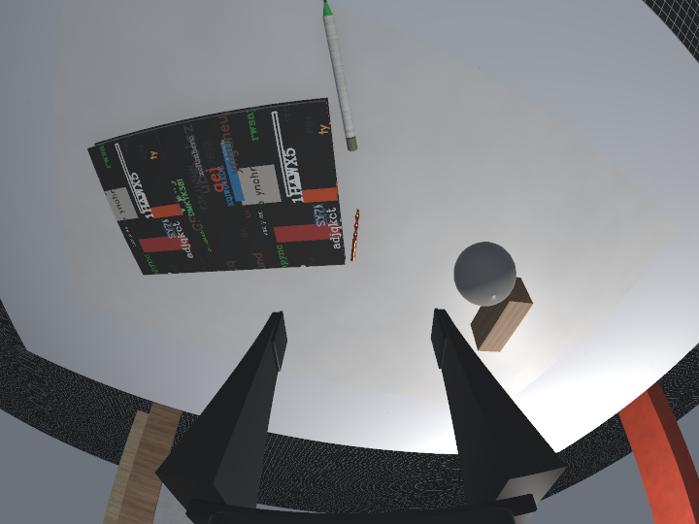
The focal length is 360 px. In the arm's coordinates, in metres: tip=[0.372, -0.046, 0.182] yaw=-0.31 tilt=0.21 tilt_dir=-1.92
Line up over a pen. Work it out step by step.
Pen: pixel (339, 77)
Where the gripper would land: (357, 181)
Gap right in the picture ≈ -0.010 m
Gap up in the picture ≈ 0.085 m
Picture right, in the arm's axes = (cos(yaw), sin(yaw)) = (cos(-0.31), sin(-0.31)) = (0.952, -0.305)
Picture up, in the arm's axes = (-sin(yaw), cos(yaw)) = (0.305, 0.952)
Move = gap right × picture right + gap up × picture up = -0.010 × (0.952, -0.305) + 0.085 × (0.305, 0.952) = (0.016, 0.084) m
Target = tip + move = (0.372, -0.046) + (0.016, 0.084) = (0.388, 0.038) m
Length of the move = √(0.016² + 0.084²) = 0.086 m
Lined up before the move (within 0.02 m)? 0.086 ≥ 0.02, so no
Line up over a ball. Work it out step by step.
Ball: pixel (484, 274)
Where the gripper would land: (357, 181)
Gap right in the picture ≈ 0.101 m
Gap up in the picture ≈ -0.057 m
Picture right, in the arm's axes = (cos(yaw), sin(yaw)) = (cos(-0.31), sin(-0.31)) = (0.952, -0.305)
Picture up, in the arm's axes = (-sin(yaw), cos(yaw)) = (0.305, 0.952)
Move = gap right × picture right + gap up × picture up = 0.101 × (0.952, -0.305) + (-0.057) × (0.305, 0.952) = (0.079, -0.085) m
Target = tip + move = (0.372, -0.046) + (0.079, -0.085) = (0.451, -0.131) m
Length of the move = √(0.079² + (-0.085)²) = 0.116 m
Lined up before the move (within 0.02 m)? 0.116 ≥ 0.02, so no
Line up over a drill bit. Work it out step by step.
Drill bit: pixel (354, 237)
Where the gripper would land: (357, 181)
Gap right in the picture ≈ -0.003 m
Gap up in the picture ≈ -0.052 m
Picture right, in the arm's axes = (cos(yaw), sin(yaw)) = (cos(-0.31), sin(-0.31)) = (0.952, -0.305)
Picture up, in the arm's axes = (-sin(yaw), cos(yaw)) = (0.305, 0.952)
Move = gap right × picture right + gap up × picture up = -0.003 × (0.952, -0.305) + (-0.052) × (0.305, 0.952) = (-0.019, -0.049) m
Target = tip + move = (0.372, -0.046) + (-0.019, -0.049) = (0.353, -0.095) m
Length of the move = √((-0.019)² + (-0.049)²) = 0.053 m
Lined up before the move (within 0.02 m)? 0.053 ≥ 0.02, so no
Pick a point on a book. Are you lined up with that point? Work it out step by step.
Book: pixel (227, 190)
Where the gripper would land: (357, 181)
Gap right in the picture ≈ -0.103 m
Gap up in the picture ≈ 0.003 m
Picture right, in the arm's axes = (cos(yaw), sin(yaw)) = (cos(-0.31), sin(-0.31)) = (0.952, -0.305)
Picture up, in the arm's axes = (-sin(yaw), cos(yaw)) = (0.305, 0.952)
Move = gap right × picture right + gap up × picture up = -0.103 × (0.952, -0.305) + 0.003 × (0.305, 0.952) = (-0.097, 0.034) m
Target = tip + move = (0.372, -0.046) + (-0.097, 0.034) = (0.275, -0.012) m
Length of the move = √((-0.097)² + 0.034²) = 0.103 m
Lined up (within 0.02 m)? 0.103 ≥ 0.02, so no
